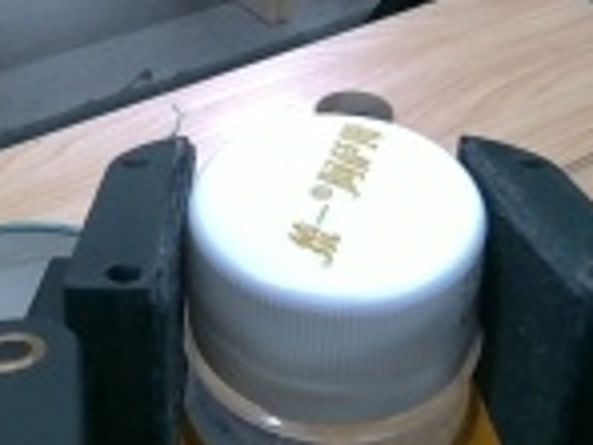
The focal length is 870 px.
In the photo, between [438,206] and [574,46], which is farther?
[574,46]

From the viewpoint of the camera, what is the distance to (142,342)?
7.4 centimetres

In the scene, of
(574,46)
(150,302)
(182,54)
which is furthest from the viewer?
(182,54)

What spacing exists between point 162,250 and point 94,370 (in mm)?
12

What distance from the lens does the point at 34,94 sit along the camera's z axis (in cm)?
162.6

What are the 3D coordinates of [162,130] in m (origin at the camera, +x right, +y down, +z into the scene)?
(-0.084, -0.057, 0.533)

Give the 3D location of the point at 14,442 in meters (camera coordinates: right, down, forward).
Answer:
(-0.019, 0.015, 0.059)

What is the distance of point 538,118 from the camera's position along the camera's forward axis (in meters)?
0.557

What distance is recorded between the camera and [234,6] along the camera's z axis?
6.295 ft

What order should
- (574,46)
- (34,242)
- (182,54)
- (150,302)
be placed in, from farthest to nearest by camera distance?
(182,54) > (574,46) > (34,242) > (150,302)

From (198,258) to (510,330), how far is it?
0.031 meters

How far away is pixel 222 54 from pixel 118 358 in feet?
5.676

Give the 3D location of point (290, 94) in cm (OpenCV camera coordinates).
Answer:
(-0.5, -8.5, 56.9)

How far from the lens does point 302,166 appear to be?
93 mm

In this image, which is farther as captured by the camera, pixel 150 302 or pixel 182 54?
pixel 182 54

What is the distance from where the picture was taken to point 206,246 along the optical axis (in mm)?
85

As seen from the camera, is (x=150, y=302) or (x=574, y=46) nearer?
(x=150, y=302)

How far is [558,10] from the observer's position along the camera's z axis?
0.670m

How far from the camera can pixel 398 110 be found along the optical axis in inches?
22.06

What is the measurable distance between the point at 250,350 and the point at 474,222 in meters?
0.026

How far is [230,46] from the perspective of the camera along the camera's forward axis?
178.9 cm

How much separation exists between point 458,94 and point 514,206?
501 millimetres

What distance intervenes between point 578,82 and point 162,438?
562 millimetres
